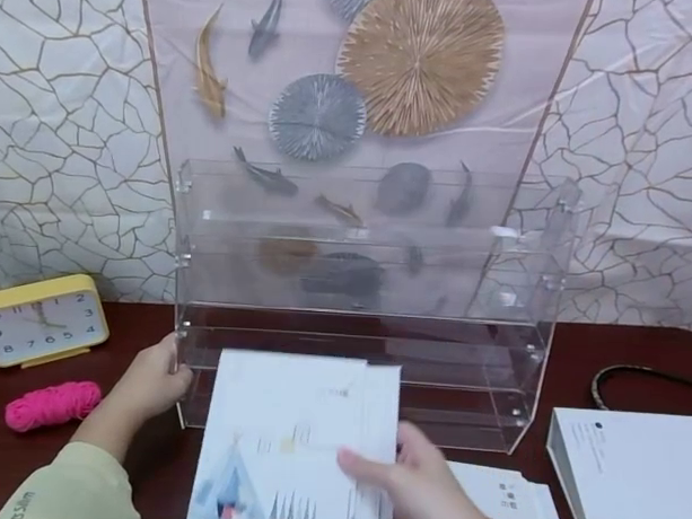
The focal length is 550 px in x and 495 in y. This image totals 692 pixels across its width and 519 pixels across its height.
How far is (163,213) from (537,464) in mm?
525

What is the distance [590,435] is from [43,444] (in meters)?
0.586

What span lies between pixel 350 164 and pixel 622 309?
45.2cm

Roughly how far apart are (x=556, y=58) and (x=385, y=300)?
0.359 meters

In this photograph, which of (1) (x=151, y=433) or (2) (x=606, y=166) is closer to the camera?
(1) (x=151, y=433)

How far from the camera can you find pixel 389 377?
1.518 ft

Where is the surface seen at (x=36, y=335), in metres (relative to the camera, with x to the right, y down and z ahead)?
(-0.386, 0.103, 0.630)

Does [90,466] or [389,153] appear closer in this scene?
[90,466]

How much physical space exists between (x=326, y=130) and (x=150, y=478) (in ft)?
1.442

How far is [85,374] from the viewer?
2.070ft

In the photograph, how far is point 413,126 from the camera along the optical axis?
1.948ft

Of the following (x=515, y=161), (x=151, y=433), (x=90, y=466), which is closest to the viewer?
(x=90, y=466)

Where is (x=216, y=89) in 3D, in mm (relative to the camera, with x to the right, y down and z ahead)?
(-131, -188, 554)

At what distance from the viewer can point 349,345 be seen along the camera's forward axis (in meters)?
0.703

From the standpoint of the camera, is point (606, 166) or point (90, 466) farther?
point (606, 166)

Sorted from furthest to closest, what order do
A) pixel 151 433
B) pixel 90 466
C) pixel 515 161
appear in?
pixel 515 161
pixel 151 433
pixel 90 466

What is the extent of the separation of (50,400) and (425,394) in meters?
0.439

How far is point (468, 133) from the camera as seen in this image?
605mm

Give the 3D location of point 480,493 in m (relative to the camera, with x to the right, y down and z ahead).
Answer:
(0.128, 0.249, 0.525)

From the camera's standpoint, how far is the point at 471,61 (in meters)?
0.557

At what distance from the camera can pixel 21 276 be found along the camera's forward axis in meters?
0.711

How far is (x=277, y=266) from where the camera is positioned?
715 millimetres

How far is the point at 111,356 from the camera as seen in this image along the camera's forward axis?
662 millimetres
